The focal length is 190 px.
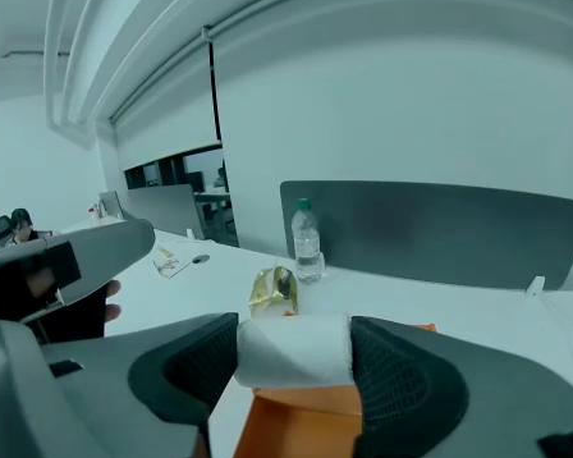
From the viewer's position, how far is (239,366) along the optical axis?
90mm

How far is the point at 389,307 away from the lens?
0.401m

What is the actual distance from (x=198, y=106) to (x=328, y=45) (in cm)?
78.0

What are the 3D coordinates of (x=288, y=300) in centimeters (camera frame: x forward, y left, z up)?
(39.3, -0.4, -14.8)

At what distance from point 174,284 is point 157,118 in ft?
4.369

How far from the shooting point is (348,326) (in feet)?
0.292

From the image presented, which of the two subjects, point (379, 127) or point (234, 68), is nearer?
point (379, 127)

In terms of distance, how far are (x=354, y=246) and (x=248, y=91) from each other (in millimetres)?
808

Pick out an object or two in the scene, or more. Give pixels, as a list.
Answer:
- orange box (298, 445)

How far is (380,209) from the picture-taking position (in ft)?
1.382

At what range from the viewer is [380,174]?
63.9 cm

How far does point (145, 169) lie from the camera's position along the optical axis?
6.376ft

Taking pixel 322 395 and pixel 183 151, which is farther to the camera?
pixel 183 151

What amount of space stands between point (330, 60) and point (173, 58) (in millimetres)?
1047

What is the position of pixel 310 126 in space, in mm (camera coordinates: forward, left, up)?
(700, -91, 402)

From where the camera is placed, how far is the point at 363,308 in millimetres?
413

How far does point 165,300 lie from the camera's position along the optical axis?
0.501 metres

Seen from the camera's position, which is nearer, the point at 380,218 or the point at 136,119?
the point at 380,218
